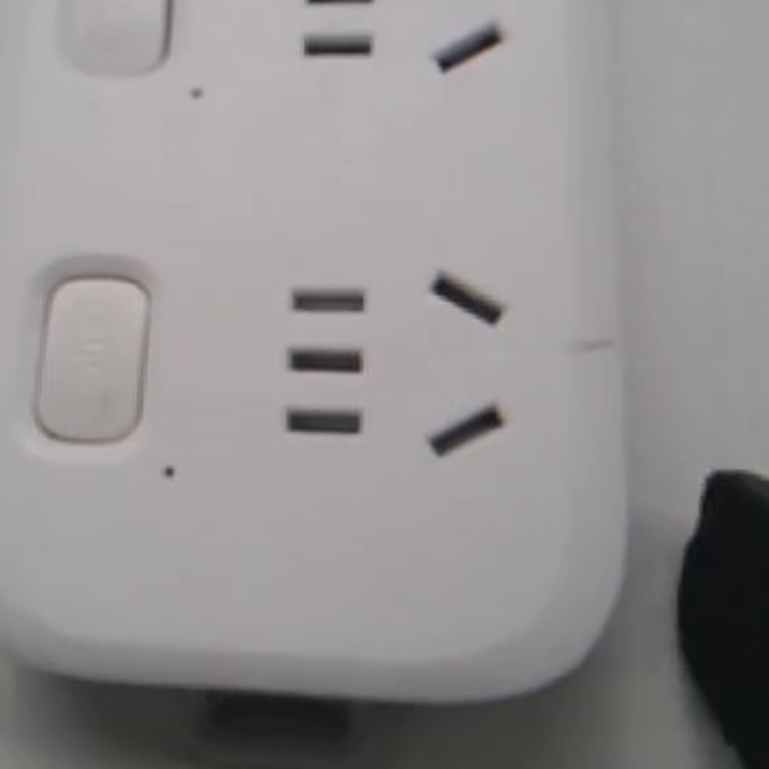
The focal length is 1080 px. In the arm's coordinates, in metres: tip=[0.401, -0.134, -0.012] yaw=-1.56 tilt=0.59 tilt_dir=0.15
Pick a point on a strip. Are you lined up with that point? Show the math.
Strip: at (291, 514)
Spot straight below the gripper: (279, 599)
Error right in the image ≈ 0.002 m
Error up in the image ≈ 0.008 m
Image right, in the arm's axes = (cos(yaw), sin(yaw)) = (cos(-1.56), sin(-1.56)) = (0.011, -1.000)
Image up, in the arm's axes = (-sin(yaw), cos(yaw)) = (1.000, 0.011)
Move = error right × image right + error up × image up = 0.002 × (0.011, -1.000) + 0.008 × (1.000, 0.011) = (0.008, -0.002) m
Target = tip + move = (0.401, -0.134) + (0.008, -0.002) = (0.409, -0.136) m
Distance to move = √(0.008² + (-0.002)²) = 0.008 m
Lined up (within 0.02 m)? 0.008 < 0.02, so yes
